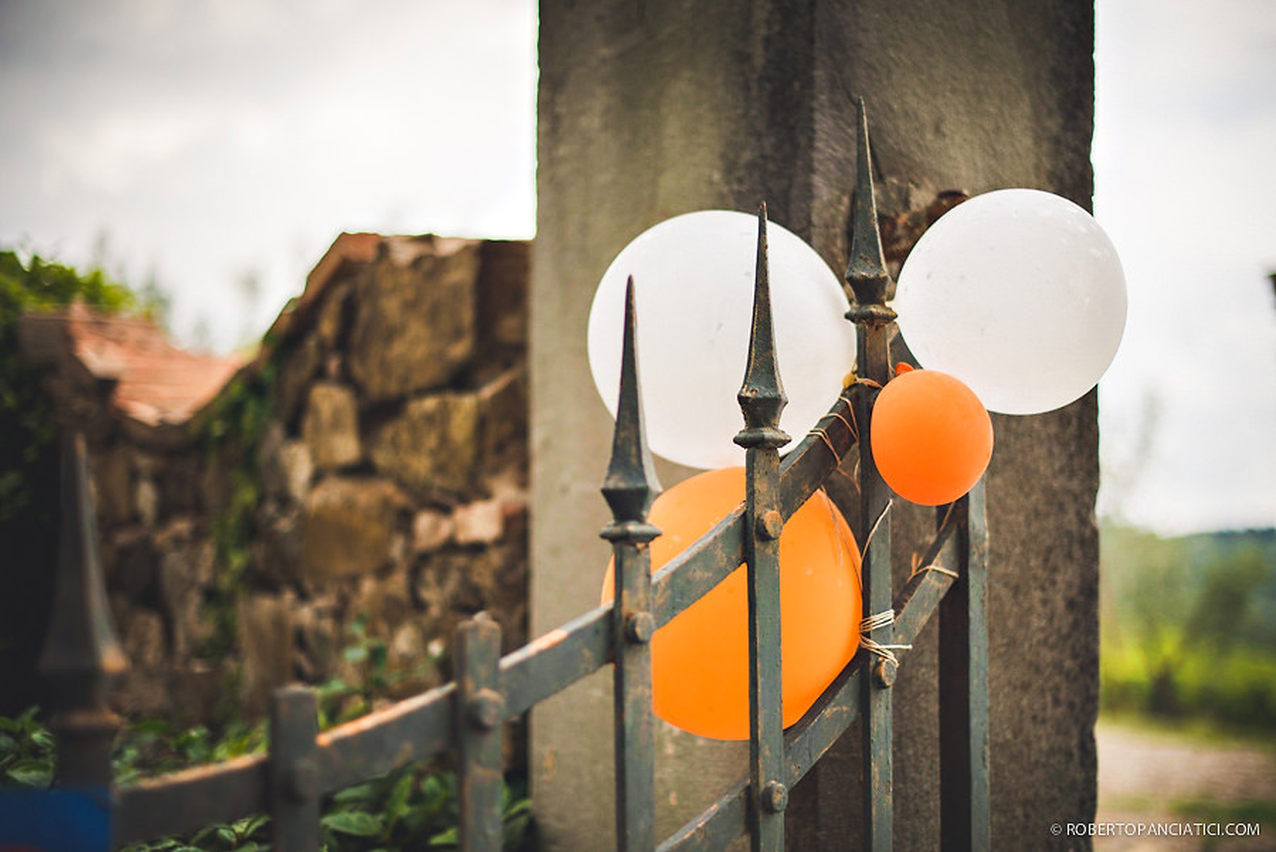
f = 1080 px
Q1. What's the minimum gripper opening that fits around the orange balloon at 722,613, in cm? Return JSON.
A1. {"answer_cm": 24.9}

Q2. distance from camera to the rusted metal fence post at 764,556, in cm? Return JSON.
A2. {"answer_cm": 95.8}

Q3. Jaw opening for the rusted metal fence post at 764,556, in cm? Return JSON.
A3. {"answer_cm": 2.6}

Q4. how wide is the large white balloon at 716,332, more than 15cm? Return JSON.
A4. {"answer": true}

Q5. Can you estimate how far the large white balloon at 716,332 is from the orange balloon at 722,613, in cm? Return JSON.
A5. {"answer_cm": 26.9}

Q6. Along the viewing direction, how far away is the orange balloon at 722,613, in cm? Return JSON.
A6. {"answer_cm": 97.1}

